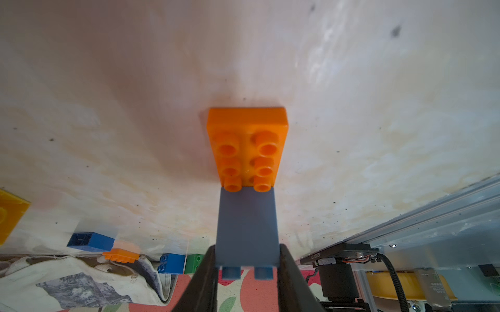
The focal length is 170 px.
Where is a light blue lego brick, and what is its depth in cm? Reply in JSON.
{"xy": [247, 245], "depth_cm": 8.5}
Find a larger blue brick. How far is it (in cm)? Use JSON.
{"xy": [91, 242], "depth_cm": 23.1}
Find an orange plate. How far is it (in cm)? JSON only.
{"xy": [247, 132], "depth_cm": 6.9}
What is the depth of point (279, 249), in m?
0.08
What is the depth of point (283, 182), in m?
0.12
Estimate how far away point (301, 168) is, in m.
0.11
